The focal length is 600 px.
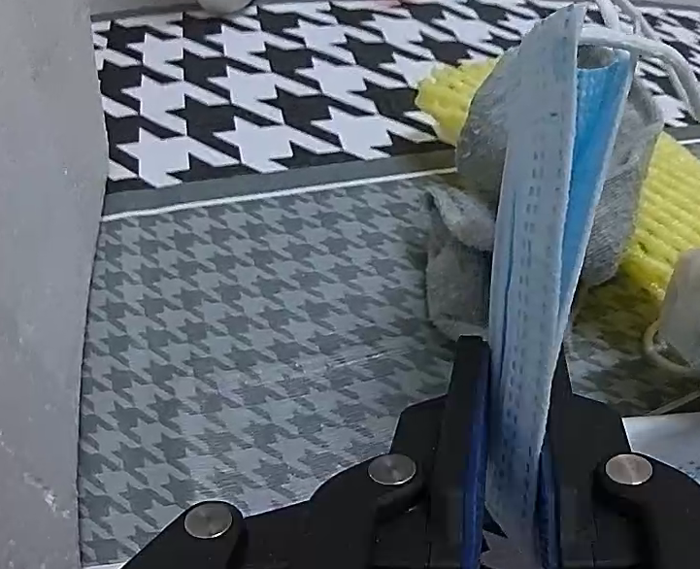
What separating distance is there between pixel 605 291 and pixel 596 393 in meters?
0.035

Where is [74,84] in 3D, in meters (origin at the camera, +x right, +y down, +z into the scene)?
(-0.077, -0.049, 0.144)

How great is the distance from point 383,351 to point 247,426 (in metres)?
0.042

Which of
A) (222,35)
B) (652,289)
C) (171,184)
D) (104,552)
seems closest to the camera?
(104,552)

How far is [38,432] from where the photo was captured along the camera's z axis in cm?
11.2

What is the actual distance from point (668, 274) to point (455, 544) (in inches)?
4.15

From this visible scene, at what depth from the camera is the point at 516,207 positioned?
93 millimetres

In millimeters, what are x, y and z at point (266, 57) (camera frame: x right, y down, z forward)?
(-38, -92, 238)

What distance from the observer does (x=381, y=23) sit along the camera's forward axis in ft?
0.857

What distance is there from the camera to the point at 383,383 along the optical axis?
0.154 meters

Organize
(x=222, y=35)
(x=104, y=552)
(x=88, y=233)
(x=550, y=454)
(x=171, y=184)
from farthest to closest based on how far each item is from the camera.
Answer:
(x=222, y=35) → (x=171, y=184) → (x=88, y=233) → (x=104, y=552) → (x=550, y=454)

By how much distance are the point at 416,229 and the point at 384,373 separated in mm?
52

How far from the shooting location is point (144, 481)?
0.134 meters

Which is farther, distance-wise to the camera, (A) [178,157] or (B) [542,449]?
(A) [178,157]

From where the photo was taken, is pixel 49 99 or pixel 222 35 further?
pixel 222 35

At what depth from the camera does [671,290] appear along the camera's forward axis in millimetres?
132

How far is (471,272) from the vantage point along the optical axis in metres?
0.155

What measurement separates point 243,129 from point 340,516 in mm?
162

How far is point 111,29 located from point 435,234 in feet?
0.608

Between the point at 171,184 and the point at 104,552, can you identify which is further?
the point at 171,184

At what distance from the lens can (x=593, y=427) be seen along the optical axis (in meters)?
0.087

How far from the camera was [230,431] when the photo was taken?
0.143 meters

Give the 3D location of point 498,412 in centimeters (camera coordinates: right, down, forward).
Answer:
(2.4, 2.2, 9.8)
